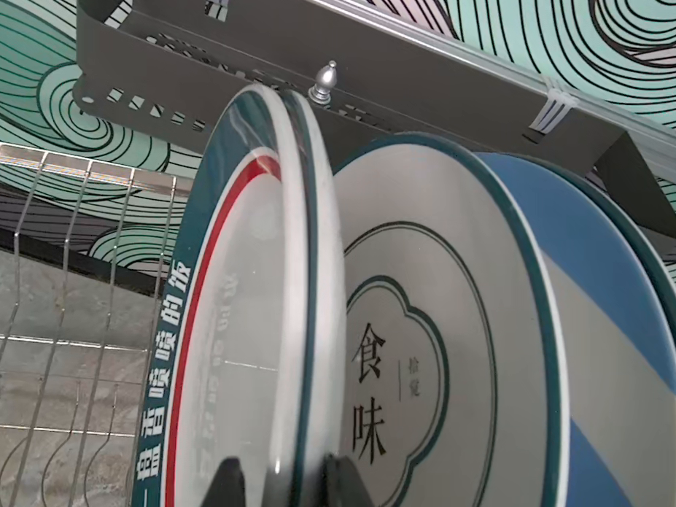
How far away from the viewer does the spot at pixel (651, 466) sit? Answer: 14.2 cm
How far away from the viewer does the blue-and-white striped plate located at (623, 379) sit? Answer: 15.4 cm
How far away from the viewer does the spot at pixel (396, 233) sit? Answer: 20.6 cm
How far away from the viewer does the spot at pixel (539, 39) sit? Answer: 40.1 cm
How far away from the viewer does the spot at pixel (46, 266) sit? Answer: 55.8 cm
